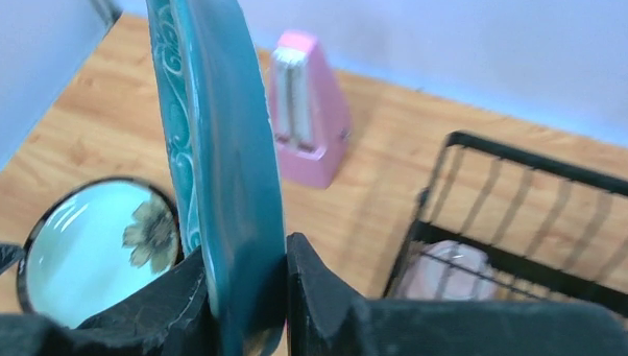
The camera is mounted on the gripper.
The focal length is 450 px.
Please report how much more distance separates the camera from pixel [450, 105] than from pixel [512, 49]. Use metres. Just the number.
Answer:
0.090
Estimate the real-world distance between pixel [512, 49] and pixel [489, 223]. Use metres. Just the number.
Answer:
0.206
Taking 0.4 meters as the threshold, is pixel [52, 21] beyond it from the camera?
Answer:
yep
